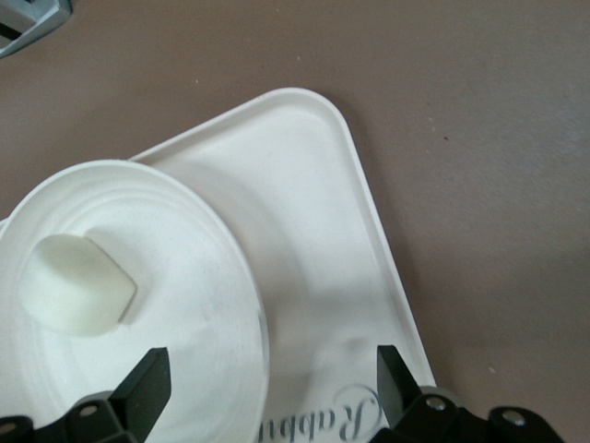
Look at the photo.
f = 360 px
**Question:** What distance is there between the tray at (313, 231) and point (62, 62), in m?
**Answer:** 0.210 meters

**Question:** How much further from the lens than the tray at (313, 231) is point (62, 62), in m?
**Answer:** 0.054 meters

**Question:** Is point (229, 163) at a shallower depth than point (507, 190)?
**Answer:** No

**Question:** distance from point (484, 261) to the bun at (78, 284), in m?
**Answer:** 0.208 meters

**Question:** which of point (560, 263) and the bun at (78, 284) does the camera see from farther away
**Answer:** The bun at (78, 284)

